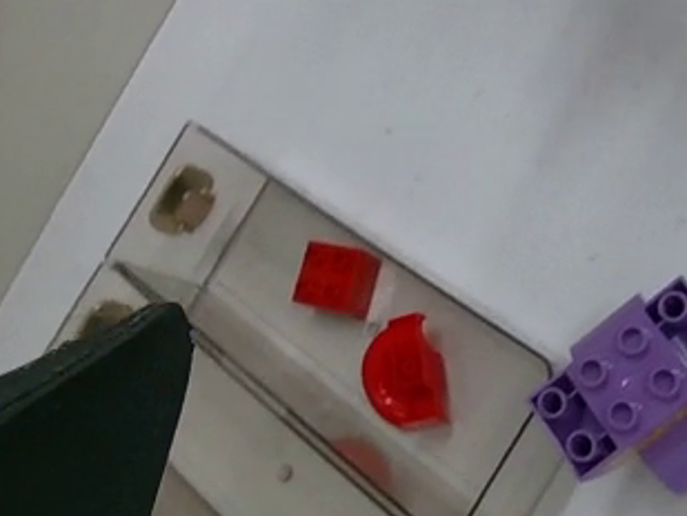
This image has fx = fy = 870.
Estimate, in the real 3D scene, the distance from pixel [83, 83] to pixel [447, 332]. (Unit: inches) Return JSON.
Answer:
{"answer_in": 11.3}
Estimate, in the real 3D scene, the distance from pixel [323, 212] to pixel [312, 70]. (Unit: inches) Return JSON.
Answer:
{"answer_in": 3.5}
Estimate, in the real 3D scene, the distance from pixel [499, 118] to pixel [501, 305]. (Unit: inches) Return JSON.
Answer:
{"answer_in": 3.6}
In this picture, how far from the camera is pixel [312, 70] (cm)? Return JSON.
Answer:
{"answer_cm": 48.7}
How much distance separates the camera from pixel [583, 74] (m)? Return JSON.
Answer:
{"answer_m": 0.395}
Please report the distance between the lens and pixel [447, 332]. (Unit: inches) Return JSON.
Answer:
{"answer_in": 15.8}
